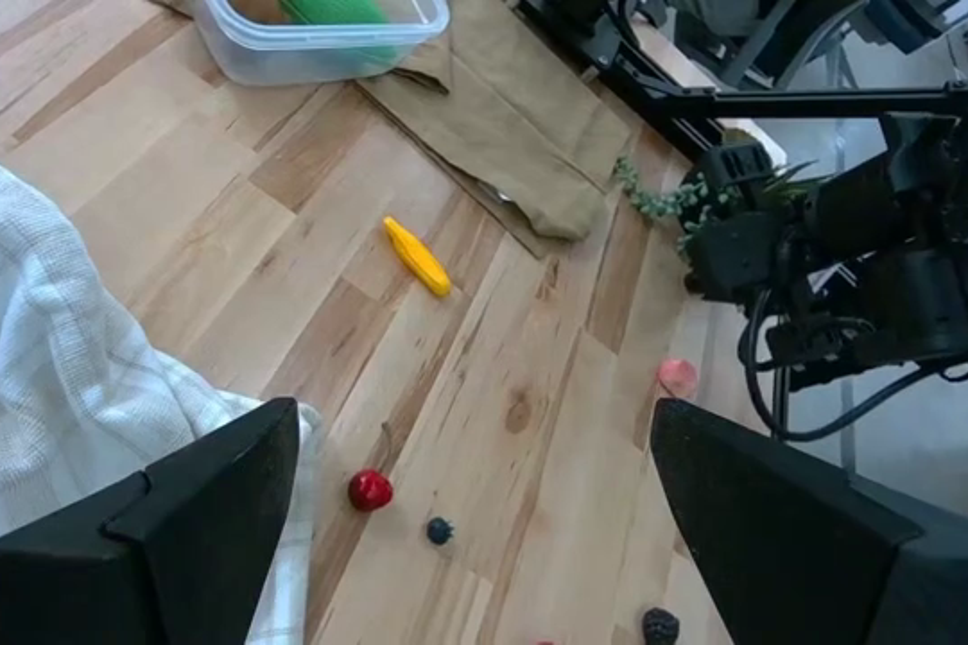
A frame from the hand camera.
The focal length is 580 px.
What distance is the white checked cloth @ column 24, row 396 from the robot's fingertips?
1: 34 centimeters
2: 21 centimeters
2
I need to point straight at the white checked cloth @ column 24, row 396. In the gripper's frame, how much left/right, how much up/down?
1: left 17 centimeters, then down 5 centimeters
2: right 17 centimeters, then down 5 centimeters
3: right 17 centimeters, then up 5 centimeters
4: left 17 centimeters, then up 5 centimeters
1
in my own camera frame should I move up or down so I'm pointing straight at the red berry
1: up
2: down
2
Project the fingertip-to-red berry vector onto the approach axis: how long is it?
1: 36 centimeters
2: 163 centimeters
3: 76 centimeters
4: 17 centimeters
4
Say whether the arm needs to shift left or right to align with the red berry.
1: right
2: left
2
